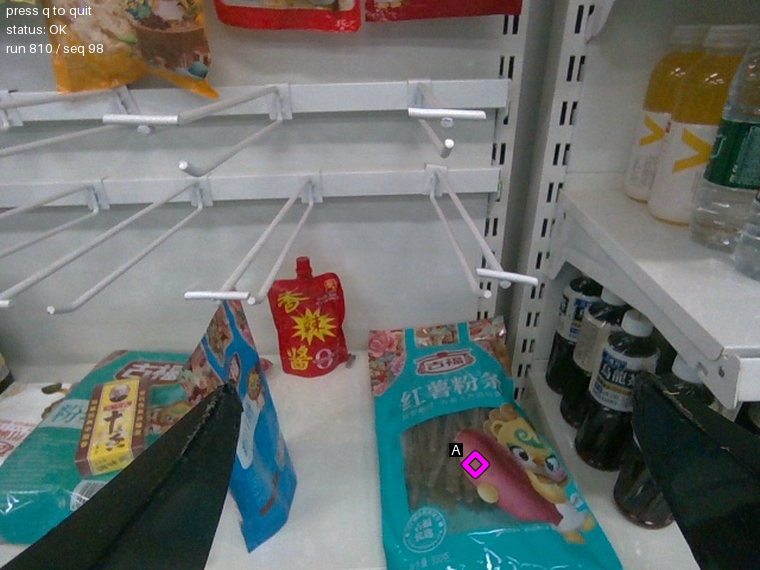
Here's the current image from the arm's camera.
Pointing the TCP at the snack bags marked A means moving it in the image down.
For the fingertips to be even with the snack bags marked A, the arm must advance 9.6 inches.
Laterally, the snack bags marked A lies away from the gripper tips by 3.1 inches right.
